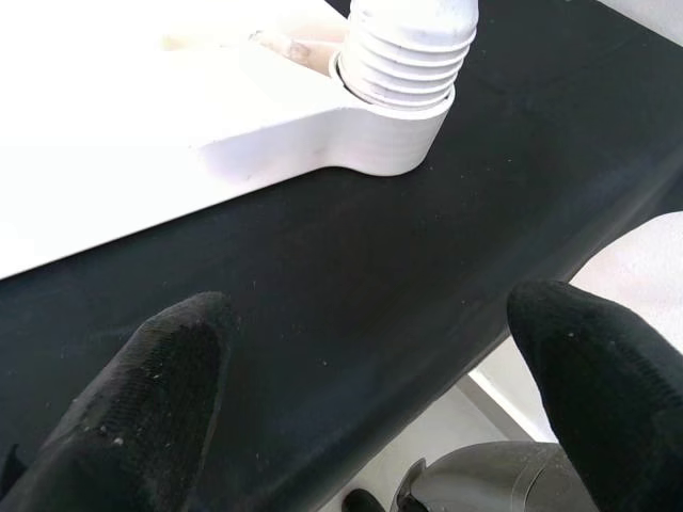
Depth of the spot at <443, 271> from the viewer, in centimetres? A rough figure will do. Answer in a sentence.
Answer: The camera sees the spot at <443, 271> at a depth of 21 centimetres.
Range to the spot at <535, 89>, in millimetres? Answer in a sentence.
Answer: From where the picture was taken, the spot at <535, 89> is about 316 millimetres away.
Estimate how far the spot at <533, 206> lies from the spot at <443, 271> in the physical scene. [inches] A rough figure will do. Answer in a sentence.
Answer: The real-world distance between the spot at <443, 271> and the spot at <533, 206> is approximately 3 inches.
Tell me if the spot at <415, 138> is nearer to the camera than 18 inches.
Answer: Yes
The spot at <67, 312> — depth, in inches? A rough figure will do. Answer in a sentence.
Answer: Along the camera's viewing axis, the spot at <67, 312> is 7 inches out.
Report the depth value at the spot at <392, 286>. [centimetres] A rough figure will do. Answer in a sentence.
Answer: The camera sees the spot at <392, 286> at a depth of 20 centimetres.
